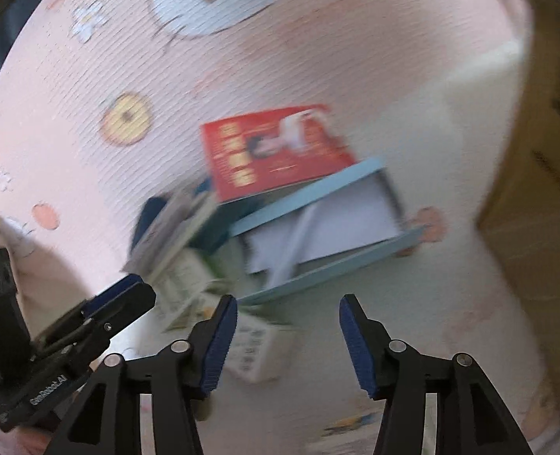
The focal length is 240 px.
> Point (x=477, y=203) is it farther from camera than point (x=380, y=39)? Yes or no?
No.
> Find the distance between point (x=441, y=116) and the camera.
Roughly 21cm.
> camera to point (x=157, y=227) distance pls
Roughly 22cm.
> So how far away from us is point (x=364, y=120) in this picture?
Roughly 25cm.
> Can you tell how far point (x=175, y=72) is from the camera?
Roughly 20cm.
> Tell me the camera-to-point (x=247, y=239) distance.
Roughly 26cm.
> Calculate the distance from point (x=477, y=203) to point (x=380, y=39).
Roughly 23cm.
